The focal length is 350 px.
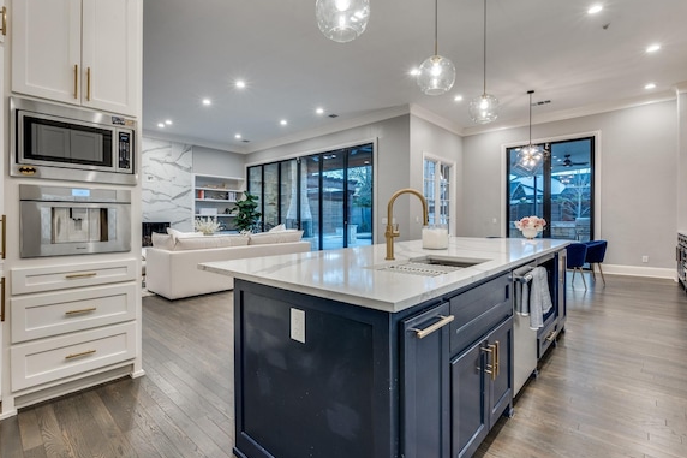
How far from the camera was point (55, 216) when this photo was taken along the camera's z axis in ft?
6.98

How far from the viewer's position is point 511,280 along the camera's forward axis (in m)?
1.96

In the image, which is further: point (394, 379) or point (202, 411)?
point (202, 411)

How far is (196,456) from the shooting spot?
167 centimetres

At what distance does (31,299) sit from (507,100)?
263 inches

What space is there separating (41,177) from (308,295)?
6.39 feet

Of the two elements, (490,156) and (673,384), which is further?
(490,156)

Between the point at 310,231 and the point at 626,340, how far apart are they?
629 centimetres

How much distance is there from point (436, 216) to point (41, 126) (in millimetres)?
6498

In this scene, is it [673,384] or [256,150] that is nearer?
[673,384]

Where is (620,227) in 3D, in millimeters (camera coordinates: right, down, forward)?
(4903, -29, 6317)

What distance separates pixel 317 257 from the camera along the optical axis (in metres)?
1.97

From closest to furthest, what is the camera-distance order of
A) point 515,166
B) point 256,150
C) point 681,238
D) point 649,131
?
point 681,238 < point 649,131 < point 515,166 < point 256,150

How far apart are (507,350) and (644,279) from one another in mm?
5678

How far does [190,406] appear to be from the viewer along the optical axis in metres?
2.09

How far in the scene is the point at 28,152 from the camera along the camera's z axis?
199 cm

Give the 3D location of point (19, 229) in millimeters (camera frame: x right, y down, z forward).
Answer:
(-1901, -1, 1973)

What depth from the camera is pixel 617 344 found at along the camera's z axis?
3.14 meters

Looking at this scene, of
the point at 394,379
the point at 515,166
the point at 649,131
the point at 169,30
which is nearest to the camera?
the point at 394,379

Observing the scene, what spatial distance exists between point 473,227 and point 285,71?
5.40 m

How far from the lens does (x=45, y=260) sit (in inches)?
81.9

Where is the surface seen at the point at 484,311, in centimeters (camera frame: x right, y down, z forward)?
(65, 38, 164)

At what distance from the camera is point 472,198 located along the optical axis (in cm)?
800
